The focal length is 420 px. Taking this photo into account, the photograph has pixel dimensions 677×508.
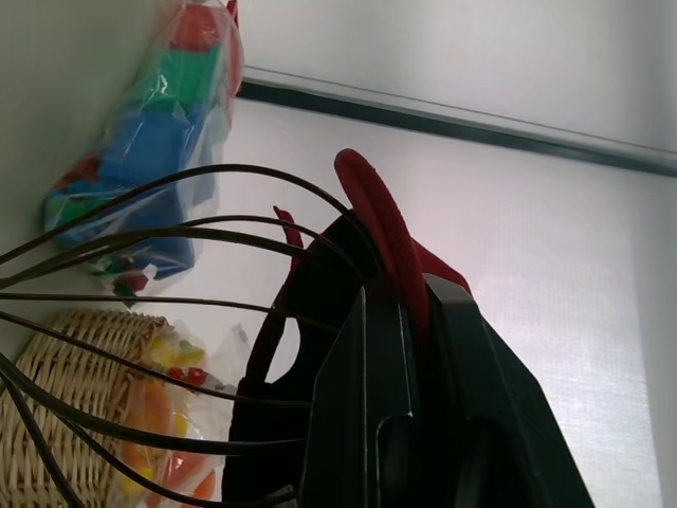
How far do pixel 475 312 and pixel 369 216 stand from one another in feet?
0.092

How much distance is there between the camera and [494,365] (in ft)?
0.210

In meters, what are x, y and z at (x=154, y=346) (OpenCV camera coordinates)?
(-0.172, 0.090, 0.400)

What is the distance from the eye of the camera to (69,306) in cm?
42.3

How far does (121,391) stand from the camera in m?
0.360

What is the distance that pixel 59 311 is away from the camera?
40.4 cm

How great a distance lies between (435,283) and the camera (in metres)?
0.082

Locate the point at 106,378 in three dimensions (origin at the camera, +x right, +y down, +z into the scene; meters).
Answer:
(-0.198, 0.109, 0.361)

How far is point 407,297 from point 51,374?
0.391 meters

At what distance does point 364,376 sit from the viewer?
0.062m

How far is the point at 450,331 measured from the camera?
6.8 cm

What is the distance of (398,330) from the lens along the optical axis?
0.069 metres

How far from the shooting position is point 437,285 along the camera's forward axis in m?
0.081

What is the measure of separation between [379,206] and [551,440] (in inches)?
1.89

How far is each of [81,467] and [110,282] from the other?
0.181 meters

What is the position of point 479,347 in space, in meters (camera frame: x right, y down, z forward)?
(0.023, 0.015, 0.066)
